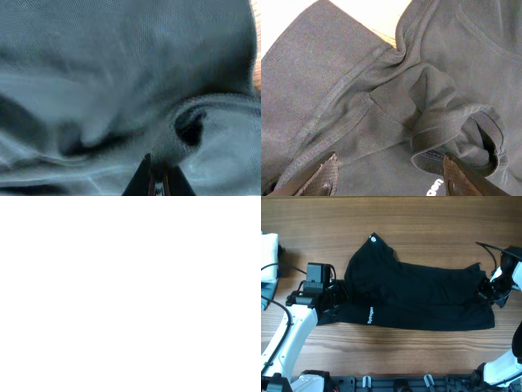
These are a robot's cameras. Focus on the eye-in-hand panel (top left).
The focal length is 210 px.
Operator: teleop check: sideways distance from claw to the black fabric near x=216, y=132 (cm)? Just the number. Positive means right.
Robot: 3.0
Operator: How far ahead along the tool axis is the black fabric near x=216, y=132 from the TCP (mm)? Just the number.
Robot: 25
